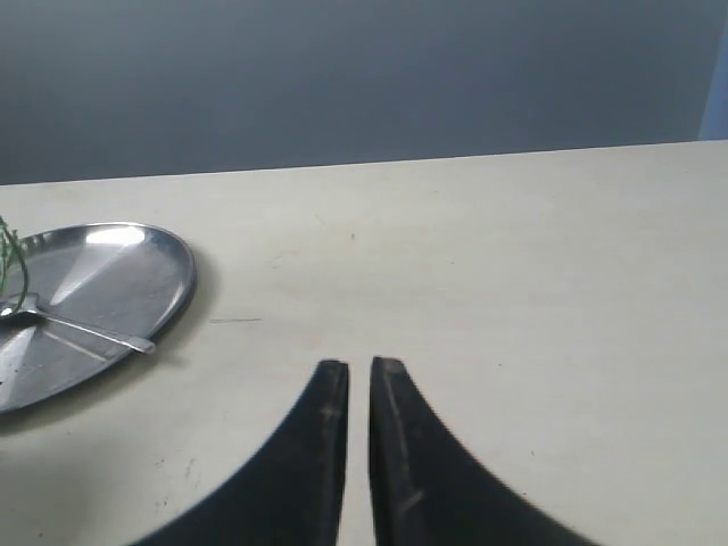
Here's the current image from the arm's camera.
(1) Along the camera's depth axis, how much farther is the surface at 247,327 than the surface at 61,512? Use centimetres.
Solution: 12.1cm
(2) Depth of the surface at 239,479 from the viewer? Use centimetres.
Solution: 7.3cm
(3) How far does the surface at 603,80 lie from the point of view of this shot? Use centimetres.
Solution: 88.9cm
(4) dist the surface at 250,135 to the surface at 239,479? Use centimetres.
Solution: 93.2cm
